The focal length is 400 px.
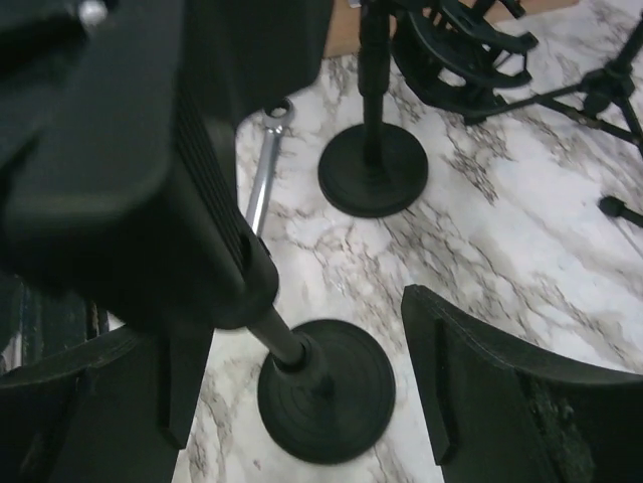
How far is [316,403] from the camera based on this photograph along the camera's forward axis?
0.988 feet

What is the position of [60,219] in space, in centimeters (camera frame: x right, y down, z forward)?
(-2.6, -0.2, 3.8)

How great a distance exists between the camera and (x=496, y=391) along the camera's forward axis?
6.4 centimetres

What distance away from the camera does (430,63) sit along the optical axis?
0.764 feet

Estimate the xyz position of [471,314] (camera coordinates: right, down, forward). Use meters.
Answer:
(0.124, 0.059, 0.331)

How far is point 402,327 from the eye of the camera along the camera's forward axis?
0.33 m

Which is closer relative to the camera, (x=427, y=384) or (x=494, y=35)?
(x=427, y=384)

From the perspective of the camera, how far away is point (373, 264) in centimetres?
36.0

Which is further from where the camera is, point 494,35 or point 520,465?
point 494,35

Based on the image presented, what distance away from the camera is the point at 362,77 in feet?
0.95

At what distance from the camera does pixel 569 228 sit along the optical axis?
353 mm

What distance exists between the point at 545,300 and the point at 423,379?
0.883ft

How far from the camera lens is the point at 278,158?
424 mm

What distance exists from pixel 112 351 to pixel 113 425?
0.059ft

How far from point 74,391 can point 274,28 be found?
70mm

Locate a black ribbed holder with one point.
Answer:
[171,232]

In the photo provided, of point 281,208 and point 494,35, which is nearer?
point 494,35

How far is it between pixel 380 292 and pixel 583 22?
414 mm
